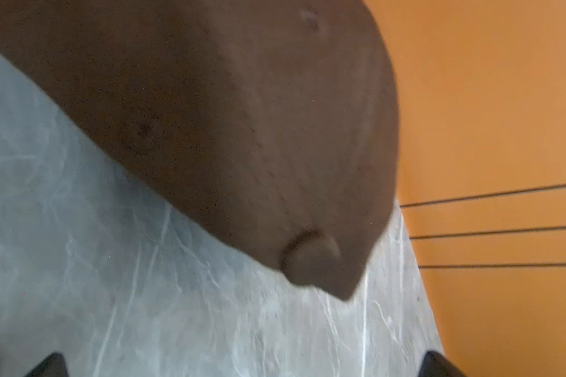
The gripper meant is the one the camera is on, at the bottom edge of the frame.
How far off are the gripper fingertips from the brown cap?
7.8 centimeters
